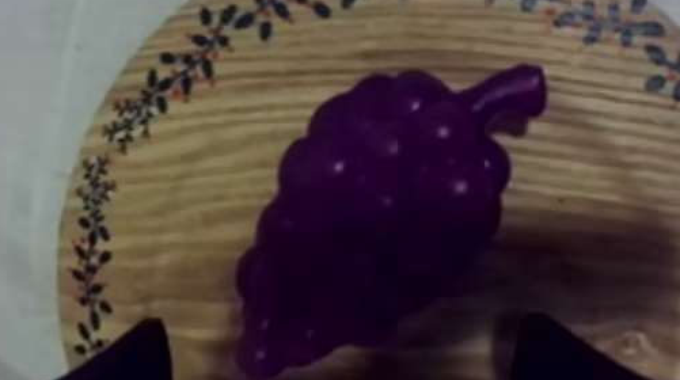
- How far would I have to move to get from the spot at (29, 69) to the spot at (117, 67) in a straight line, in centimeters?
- 7.9 cm
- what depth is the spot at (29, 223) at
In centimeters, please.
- 28.2 cm
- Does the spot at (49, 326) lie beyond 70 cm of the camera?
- no
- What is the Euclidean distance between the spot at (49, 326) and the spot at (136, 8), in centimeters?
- 19.6 cm
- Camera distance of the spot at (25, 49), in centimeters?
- 28.1 cm
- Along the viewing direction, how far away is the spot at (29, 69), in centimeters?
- 28.0 cm
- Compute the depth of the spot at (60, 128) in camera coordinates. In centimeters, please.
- 27.2 cm
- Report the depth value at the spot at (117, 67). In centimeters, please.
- 25.7 cm
